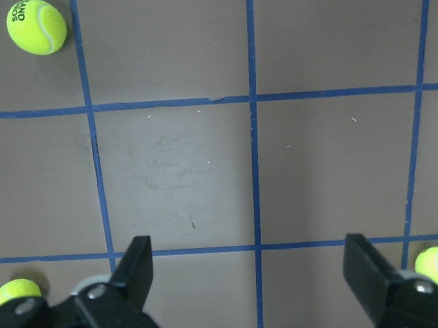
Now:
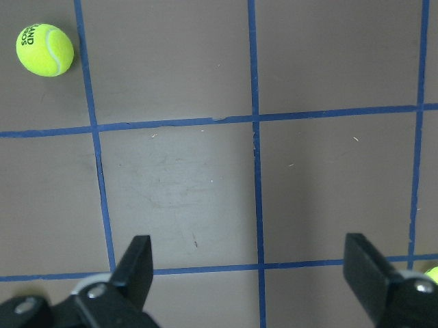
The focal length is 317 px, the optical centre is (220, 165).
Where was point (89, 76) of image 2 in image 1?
[82, 54]
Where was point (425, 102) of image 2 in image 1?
[424, 81]
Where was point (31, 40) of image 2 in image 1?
[22, 16]
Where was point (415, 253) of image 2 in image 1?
[410, 233]
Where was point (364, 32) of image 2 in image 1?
[364, 9]
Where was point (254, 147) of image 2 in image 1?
[252, 128]
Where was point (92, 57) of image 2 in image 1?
[85, 34]
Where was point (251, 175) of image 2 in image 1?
[248, 157]
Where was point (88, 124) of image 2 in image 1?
[83, 104]
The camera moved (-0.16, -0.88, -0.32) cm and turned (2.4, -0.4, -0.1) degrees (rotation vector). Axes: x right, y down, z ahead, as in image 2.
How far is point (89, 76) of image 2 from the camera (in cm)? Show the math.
In image 1: (82, 54)
Lens distortion: small
Corrected for the turn = (82, 54) rotated by (-2.4, 0.4, 0.1) degrees = (87, 69)
Parallax in y = 69 - 76 = -7 px, too small to triangulate
Estimated depth ≈ 45.7 cm
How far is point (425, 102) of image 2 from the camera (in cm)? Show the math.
In image 1: (424, 81)
Lens distortion: small
Corrected for the turn = (424, 81) rotated by (-2.4, 0.4, 0.1) degrees = (425, 95)
Parallax in y = 95 - 102 = -7 px, too small to triangulate
Estimated depth ≈ 46.0 cm
